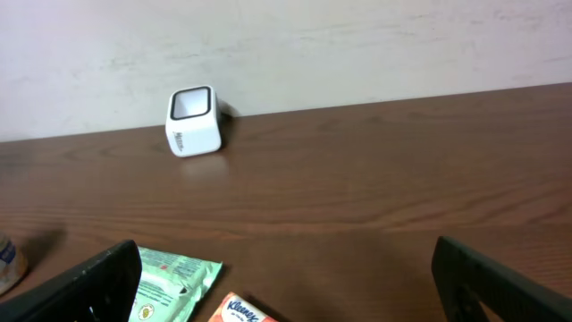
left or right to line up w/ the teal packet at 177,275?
Left.
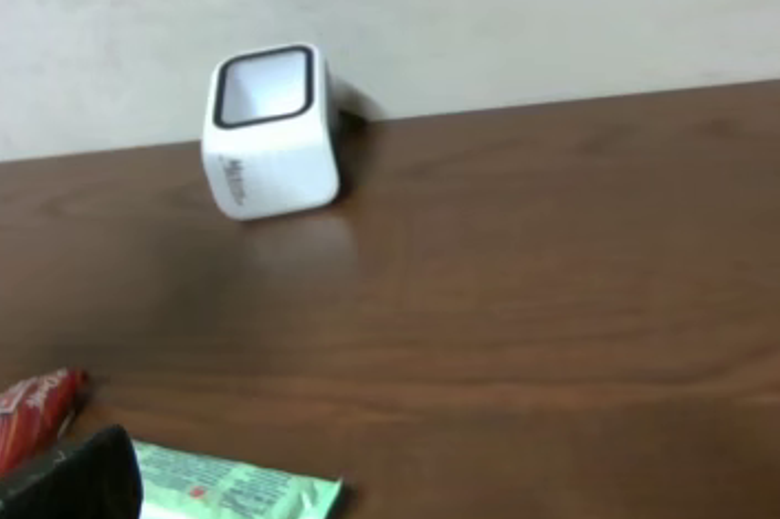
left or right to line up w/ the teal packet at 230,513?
Left.
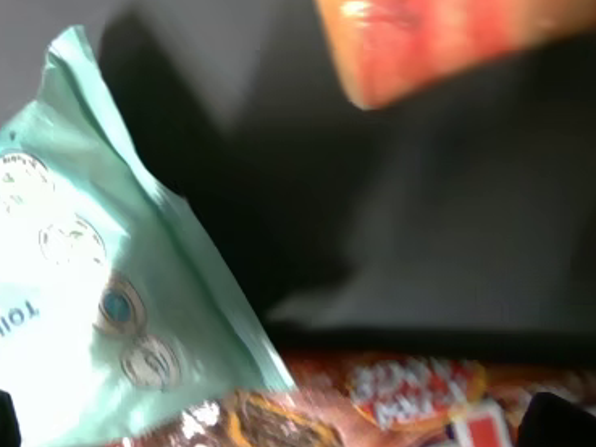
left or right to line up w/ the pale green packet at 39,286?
Left.
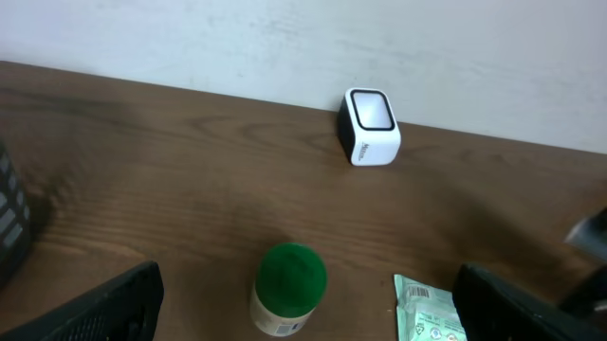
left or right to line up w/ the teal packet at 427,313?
Right.
